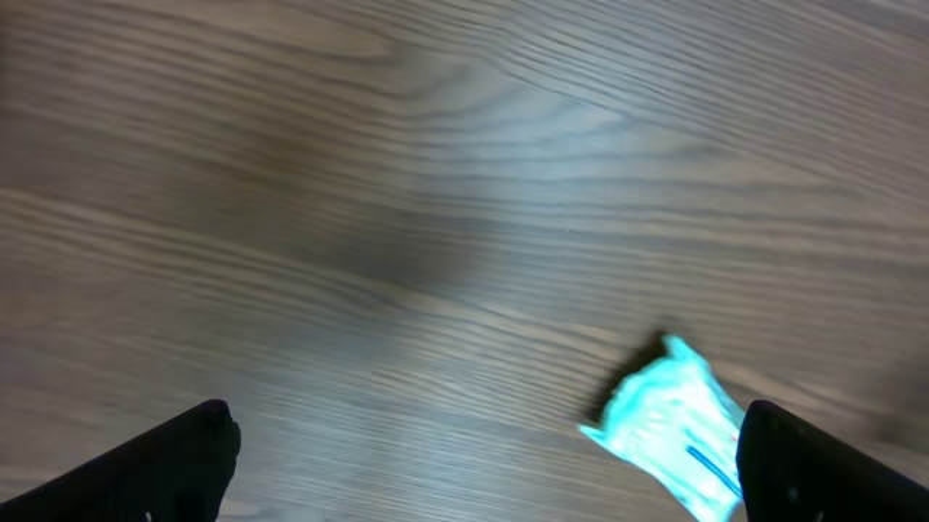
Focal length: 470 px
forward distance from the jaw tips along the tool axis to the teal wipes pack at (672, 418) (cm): 14
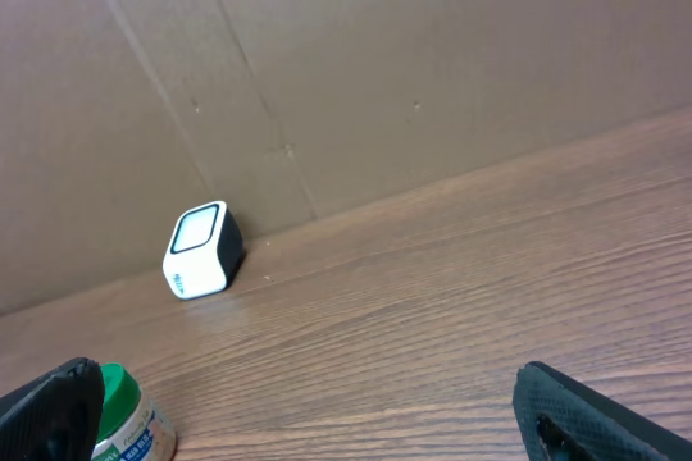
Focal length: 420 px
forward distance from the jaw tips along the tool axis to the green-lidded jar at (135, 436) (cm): 14
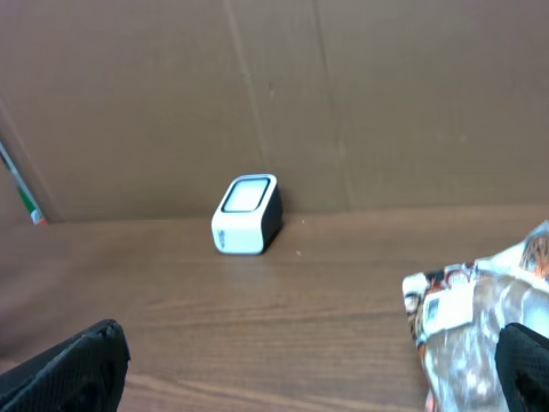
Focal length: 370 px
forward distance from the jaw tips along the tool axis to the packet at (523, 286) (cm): 14
